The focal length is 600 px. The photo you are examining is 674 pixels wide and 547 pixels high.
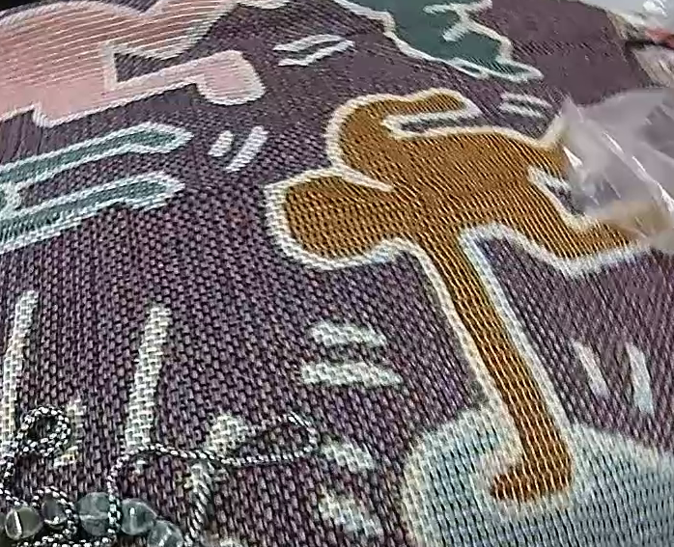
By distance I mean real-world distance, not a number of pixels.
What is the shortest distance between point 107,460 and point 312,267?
0.277 feet

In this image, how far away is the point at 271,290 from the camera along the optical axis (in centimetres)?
17.6

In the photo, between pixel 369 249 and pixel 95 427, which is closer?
pixel 95 427

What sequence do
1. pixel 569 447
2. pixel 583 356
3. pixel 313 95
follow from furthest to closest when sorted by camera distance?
pixel 313 95, pixel 583 356, pixel 569 447

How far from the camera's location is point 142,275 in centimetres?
18.0

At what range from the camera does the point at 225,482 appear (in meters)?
0.131

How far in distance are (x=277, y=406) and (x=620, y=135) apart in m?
0.165

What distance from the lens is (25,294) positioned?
0.571 ft

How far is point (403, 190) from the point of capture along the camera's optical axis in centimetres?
21.3

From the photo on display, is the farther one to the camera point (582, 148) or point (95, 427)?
point (582, 148)

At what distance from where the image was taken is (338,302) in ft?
0.566

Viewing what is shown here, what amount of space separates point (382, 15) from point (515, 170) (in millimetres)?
143

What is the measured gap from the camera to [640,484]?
0.445 ft

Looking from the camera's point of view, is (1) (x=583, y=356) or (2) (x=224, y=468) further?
(1) (x=583, y=356)

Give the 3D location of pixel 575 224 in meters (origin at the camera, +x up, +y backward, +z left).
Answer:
(0.022, -0.208, -0.088)

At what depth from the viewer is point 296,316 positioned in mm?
169

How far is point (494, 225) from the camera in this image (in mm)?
202

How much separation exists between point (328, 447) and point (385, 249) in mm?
74

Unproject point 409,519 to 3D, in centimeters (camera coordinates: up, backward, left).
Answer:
(-5.5, -12.7, -1.8)

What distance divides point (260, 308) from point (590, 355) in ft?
0.323

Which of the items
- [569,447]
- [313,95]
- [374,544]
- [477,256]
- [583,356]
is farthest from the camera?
[313,95]

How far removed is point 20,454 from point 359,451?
0.088 meters

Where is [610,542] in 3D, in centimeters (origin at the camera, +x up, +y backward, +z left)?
(-6.0, -12.6, -7.1)
